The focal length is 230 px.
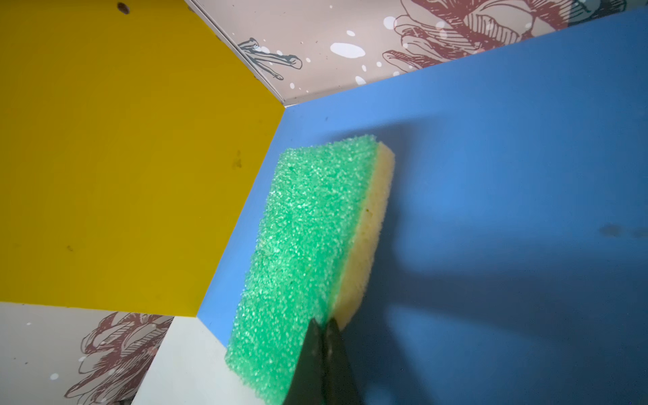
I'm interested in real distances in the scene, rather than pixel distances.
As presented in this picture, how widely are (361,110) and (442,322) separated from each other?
0.134 metres

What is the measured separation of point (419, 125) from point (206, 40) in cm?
17.0

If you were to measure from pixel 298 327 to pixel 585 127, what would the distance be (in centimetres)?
13.7

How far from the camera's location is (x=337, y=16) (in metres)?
0.358

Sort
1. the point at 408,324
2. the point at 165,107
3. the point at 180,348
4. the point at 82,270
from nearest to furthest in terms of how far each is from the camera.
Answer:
the point at 408,324 → the point at 82,270 → the point at 165,107 → the point at 180,348

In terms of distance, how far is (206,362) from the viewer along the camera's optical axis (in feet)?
1.200

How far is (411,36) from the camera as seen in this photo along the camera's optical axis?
13.28 inches

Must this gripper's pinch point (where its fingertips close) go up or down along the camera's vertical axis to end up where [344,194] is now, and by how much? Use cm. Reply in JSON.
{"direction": "up", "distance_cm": 5.3}

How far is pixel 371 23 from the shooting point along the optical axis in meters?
0.347

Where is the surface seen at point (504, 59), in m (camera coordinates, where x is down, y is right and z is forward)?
(-0.069, 0.095, 0.119)

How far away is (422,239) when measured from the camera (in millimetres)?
107

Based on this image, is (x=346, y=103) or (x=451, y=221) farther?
(x=346, y=103)

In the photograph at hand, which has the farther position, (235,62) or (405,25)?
(405,25)

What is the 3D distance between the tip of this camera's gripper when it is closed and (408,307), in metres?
0.039

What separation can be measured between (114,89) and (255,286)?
0.471 ft

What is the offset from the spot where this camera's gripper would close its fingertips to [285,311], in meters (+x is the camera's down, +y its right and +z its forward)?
(-0.002, -0.017, 0.011)

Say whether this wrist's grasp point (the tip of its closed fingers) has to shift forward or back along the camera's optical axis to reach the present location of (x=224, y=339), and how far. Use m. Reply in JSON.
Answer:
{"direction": "forward", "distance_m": 0.063}

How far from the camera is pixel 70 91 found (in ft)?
0.419

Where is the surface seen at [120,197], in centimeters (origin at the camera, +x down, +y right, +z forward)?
(-0.1, -13.1, 14.7)

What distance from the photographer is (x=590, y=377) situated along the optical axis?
65 mm

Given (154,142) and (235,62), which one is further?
(235,62)

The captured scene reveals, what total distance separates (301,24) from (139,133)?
358 mm

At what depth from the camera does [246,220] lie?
20.1 cm

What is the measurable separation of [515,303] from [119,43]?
0.782 feet

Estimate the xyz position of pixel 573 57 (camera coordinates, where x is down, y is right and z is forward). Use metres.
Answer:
(-0.059, 0.111, 0.101)

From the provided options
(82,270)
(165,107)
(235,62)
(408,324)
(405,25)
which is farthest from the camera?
(405,25)

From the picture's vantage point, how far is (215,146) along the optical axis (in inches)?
7.45
